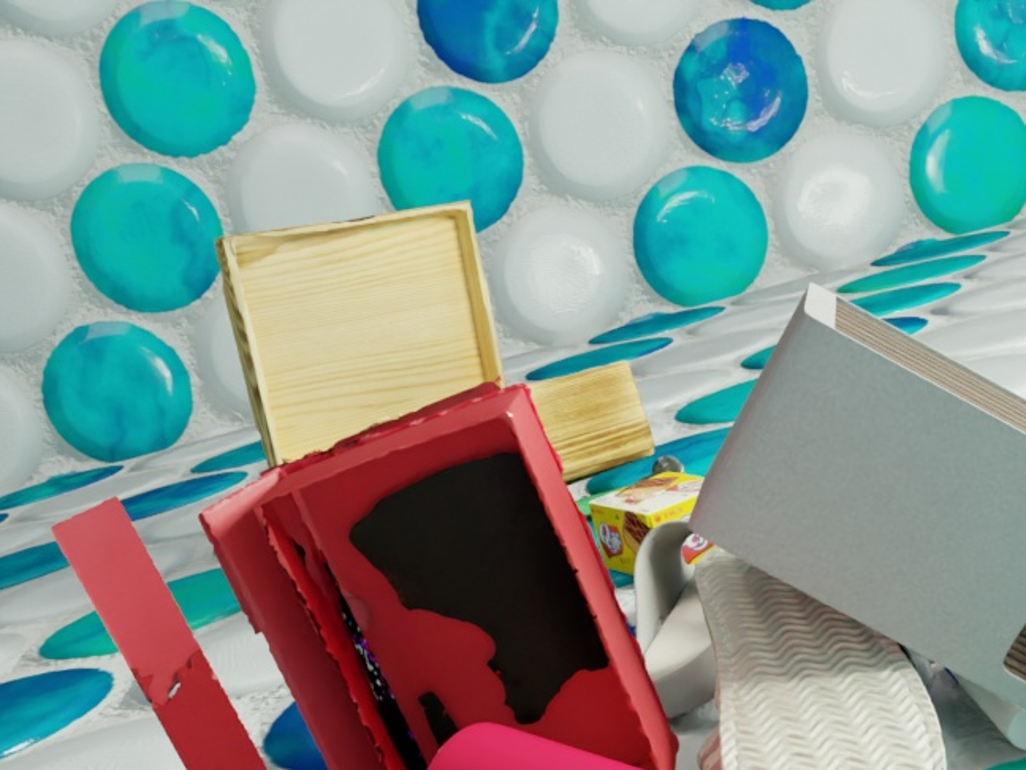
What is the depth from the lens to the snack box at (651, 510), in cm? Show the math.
Edge pixels: (589, 521), (703, 478)
Real size across the view ≈ 9.9 cm
Apparent size = √((703 - 589)² + (521 - 478)²) = 122 px
Focal length ≈ 1450 px
Distance = focal length × real size / apparent size = 1450 × 9.9 / 122 = 117.7 cm
